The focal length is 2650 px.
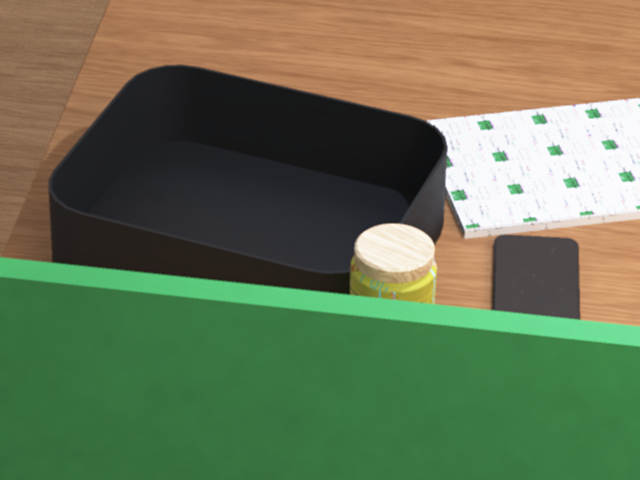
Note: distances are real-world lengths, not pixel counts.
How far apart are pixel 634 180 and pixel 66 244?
0.516m

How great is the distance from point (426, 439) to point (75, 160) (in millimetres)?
650

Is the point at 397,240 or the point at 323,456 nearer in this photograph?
the point at 323,456

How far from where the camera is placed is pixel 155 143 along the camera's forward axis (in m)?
2.399

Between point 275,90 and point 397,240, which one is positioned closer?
point 397,240

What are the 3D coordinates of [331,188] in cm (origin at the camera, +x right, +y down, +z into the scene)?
(1.0, -4.6, 234.8)

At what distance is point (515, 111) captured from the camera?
8.009ft

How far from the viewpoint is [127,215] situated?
2.310m

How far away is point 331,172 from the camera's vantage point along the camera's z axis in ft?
7.756

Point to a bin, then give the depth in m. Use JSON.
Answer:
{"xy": [241, 181], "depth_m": 2.355}

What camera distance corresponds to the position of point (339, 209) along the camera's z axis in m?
2.323

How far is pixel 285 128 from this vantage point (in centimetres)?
235.6

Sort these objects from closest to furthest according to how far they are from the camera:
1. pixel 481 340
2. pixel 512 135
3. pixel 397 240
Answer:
pixel 481 340
pixel 397 240
pixel 512 135

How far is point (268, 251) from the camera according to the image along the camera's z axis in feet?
7.452

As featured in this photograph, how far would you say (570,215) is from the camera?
2311mm

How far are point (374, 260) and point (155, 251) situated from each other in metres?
0.217

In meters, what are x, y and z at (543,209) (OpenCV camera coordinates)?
(0.195, -0.027, 2.317)

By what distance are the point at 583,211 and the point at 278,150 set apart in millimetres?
279
